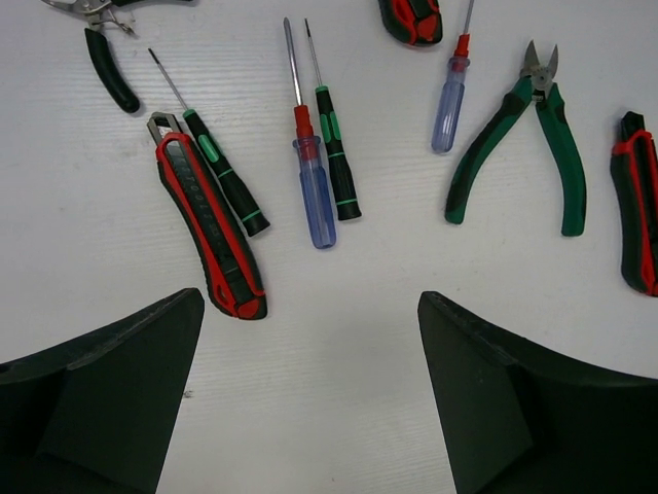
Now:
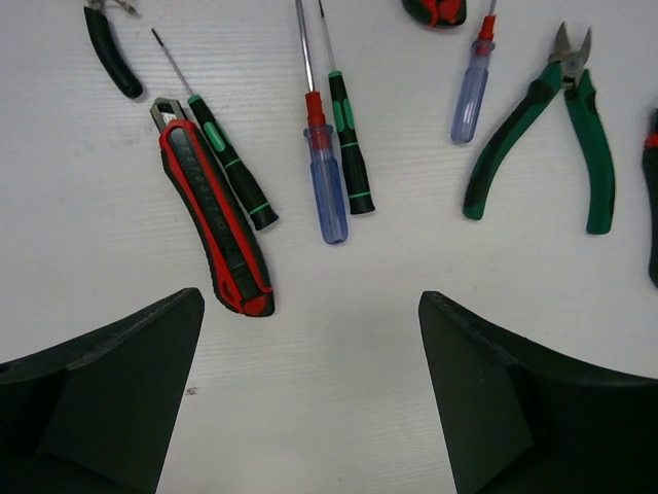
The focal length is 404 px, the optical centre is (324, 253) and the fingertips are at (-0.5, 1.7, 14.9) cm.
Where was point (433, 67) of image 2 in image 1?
[413, 82]
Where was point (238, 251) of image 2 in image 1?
[231, 257]
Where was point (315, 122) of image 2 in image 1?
[303, 134]
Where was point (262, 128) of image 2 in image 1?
[254, 139]
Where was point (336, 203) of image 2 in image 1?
[325, 209]
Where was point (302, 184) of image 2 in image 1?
[292, 192]
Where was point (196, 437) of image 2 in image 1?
[192, 440]
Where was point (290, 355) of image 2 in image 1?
[283, 357]
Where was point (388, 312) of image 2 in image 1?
[377, 314]
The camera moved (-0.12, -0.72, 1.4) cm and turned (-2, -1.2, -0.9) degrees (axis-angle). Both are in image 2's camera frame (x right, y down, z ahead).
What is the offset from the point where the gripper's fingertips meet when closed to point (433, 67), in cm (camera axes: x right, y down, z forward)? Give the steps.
Match in image 1: (413, 82)
Lens distortion: small
With the camera's turn undone = (413, 82) rotated by (2, 1.2, 0.9) degrees = (426, 66)
Disparity in x = 426 − 433 = -7 px, too small to triangulate
Depth ≈ 28.1 cm
Right of the camera ≈ 7.6 cm
Down from the camera ≈ -13.1 cm
Offset = (right, down, depth) − fingertips = (7.6, -13.1, 28.1) − (-0.5, 1.7, 14.9) = (8.1, -14.8, 13.2) cm
Between the fingers? no
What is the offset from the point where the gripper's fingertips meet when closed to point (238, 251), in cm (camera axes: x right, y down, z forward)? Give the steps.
Match in image 1: (231, 257)
Lens distortion: small
With the camera's turn undone = (231, 257) rotated by (2, 1.2, 0.9) degrees = (240, 242)
Disparity in y = 242 − 251 = -9 px, too small to triangulate
Depth ≈ 27.4 cm
Right of the camera = (x − centre x) × depth / focal length = (238 − 324) × 27.4 / 404 = -5.8 cm
Down from the camera = (y − centre y) × depth / focal length = (251 − 253) × 27.4 / 404 = -0.1 cm
Offset = (right, down, depth) − fingertips = (-5.8, -0.1, 27.4) − (-0.5, 1.7, 14.9) = (-5.3, -1.8, 12.5) cm
Between the fingers? no
